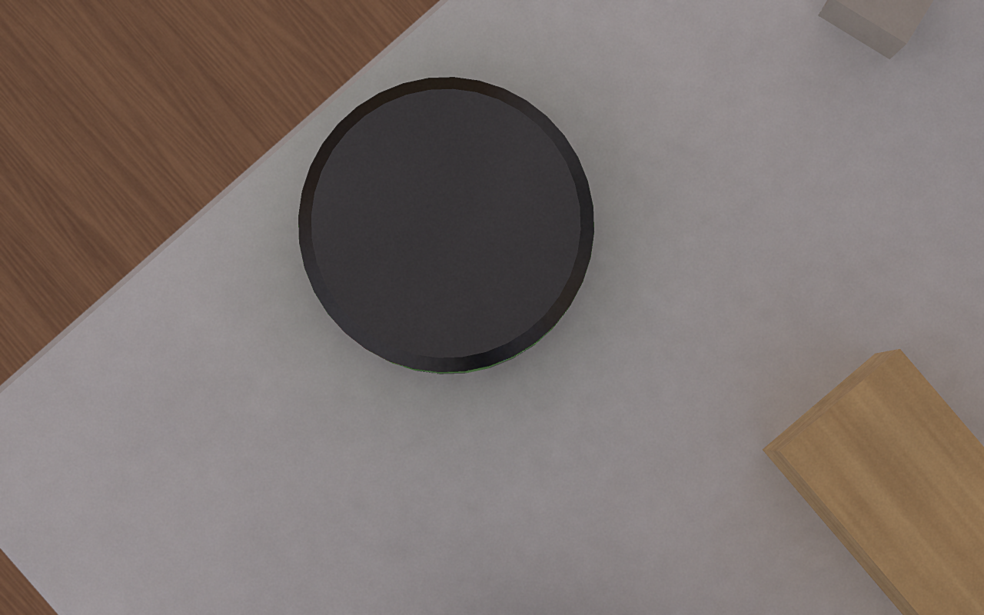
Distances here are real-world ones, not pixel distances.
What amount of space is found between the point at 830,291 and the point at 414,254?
12.8 centimetres

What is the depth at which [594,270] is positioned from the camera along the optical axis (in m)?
0.765

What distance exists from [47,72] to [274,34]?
14.1cm

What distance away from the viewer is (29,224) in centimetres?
157.3

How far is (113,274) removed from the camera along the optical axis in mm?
1571

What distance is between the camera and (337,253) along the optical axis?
2.396 feet

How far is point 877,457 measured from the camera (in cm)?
71.5

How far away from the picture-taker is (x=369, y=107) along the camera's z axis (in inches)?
28.89

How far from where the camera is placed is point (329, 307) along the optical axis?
2.402ft

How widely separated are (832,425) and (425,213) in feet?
0.426

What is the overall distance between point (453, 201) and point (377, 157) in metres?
0.025

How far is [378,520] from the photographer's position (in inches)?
29.99

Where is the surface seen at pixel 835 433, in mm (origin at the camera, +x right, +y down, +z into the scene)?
(96, 35, 716)

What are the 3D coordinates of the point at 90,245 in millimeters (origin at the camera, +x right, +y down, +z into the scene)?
(-246, -38, 1572)

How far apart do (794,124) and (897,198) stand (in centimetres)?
3.8

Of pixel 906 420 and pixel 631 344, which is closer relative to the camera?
pixel 906 420

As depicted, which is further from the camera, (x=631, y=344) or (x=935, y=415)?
(x=631, y=344)

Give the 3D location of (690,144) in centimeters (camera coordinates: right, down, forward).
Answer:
(5.9, -4.9, 76.7)

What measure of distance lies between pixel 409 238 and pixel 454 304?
23 millimetres

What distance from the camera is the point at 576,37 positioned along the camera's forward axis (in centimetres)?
76.8
